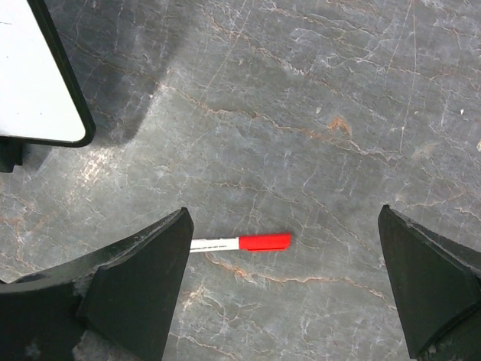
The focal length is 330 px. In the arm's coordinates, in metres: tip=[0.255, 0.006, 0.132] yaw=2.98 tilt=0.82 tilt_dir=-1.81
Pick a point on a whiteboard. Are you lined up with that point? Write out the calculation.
Whiteboard: pixel (21, 106)
Going straight down, the gripper lands at: (274, 188)
Gap right in the image ≈ -0.166 m
Gap up in the image ≈ 0.059 m
Image right, in the arm's axes = (cos(yaw), sin(yaw)) = (cos(2.98), sin(2.98)) = (-0.987, 0.161)
Image up, in the arm's axes = (-sin(yaw), cos(yaw)) = (-0.161, -0.987)
Move = gap right * image right + gap up * image up = -0.166 * (-0.987, 0.161) + 0.059 * (-0.161, -0.987) = (0.154, -0.085) m
Target = tip + move = (0.255, 0.006) + (0.154, -0.085) = (0.409, -0.079) m
Distance to move = sqrt(0.154^2 + (-0.085)^2) = 0.176 m
Lined up (within 0.02 m)? 0.176 >= 0.02, so no
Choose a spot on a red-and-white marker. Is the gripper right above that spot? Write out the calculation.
Red-and-white marker: pixel (273, 242)
Going straight down, the gripper lands at: (274, 188)
Gap right in the image ≈ -0.002 m
Gap up in the image ≈ -0.043 m
Image right, in the arm's axes = (cos(yaw), sin(yaw)) = (cos(2.98), sin(2.98)) = (-0.987, 0.161)
Image up, in the arm's axes = (-sin(yaw), cos(yaw)) = (-0.161, -0.987)
Move = gap right * image right + gap up * image up = -0.002 * (-0.987, 0.161) + (-0.043) * (-0.161, -0.987) = (0.009, 0.042) m
Target = tip + move = (0.255, 0.006) + (0.009, 0.042) = (0.264, 0.048) m
Distance to move = sqrt(0.009^2 + 0.042^2) = 0.043 m
Lined up (within 0.02 m)? 0.043 >= 0.02, so no
